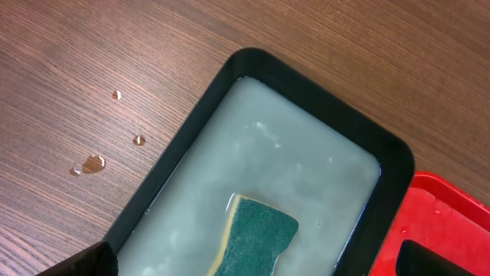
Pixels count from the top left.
### closer to the fingers: the sponge @ (x=261, y=229) or the red tray @ (x=444, y=220)
My pick is the sponge.

